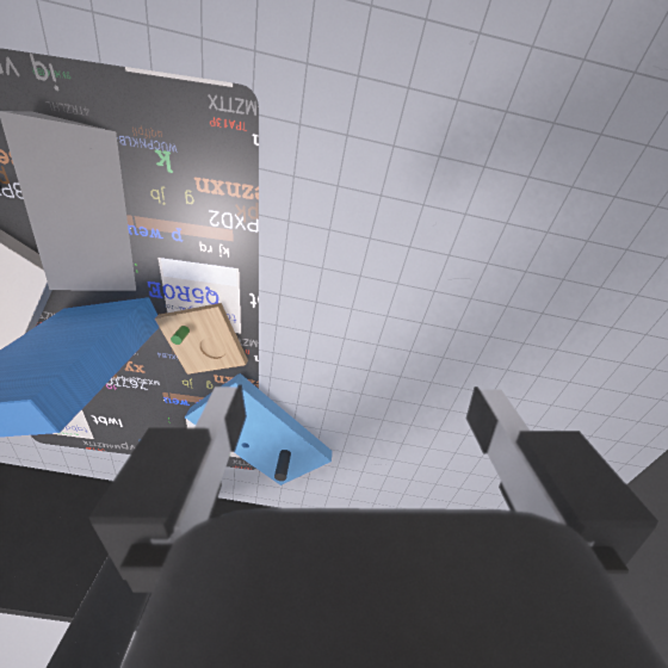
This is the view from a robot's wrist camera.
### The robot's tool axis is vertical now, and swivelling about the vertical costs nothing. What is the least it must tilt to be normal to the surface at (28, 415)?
~0°

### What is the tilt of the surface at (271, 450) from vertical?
~89°

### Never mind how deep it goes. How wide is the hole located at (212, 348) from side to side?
~1 in

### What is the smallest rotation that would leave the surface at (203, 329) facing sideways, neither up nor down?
~90°

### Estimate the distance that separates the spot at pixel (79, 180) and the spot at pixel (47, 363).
~6 in

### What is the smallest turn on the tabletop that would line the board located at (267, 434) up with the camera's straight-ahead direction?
~44°

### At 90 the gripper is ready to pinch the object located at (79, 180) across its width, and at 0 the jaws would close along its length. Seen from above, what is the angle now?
~79°

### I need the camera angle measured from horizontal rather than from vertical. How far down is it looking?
~57°

